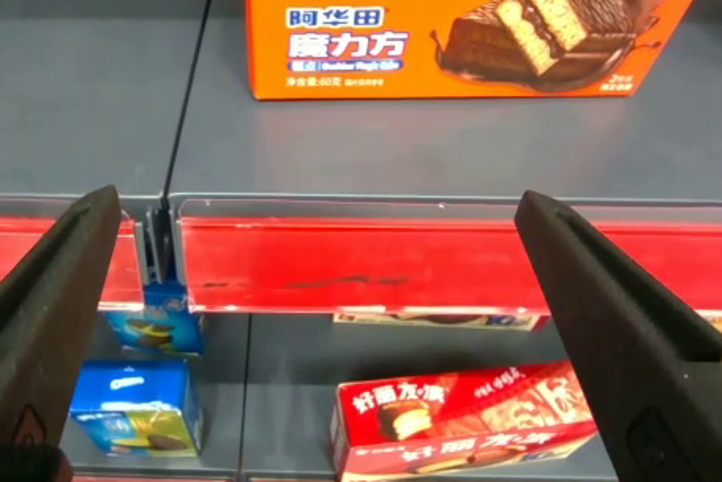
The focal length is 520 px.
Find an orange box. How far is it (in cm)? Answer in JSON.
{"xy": [394, 16], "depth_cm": 20.8}
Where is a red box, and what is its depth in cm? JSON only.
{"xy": [422, 425], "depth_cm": 42.4}
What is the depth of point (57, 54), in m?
0.264
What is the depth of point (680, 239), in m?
0.198
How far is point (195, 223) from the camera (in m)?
0.198
